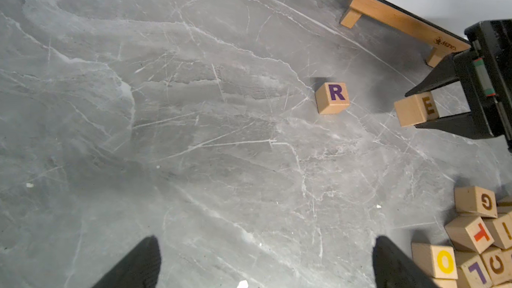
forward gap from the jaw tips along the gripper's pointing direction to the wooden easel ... 29.9 cm
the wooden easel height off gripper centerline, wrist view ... 0.3 cm up
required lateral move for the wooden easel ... right
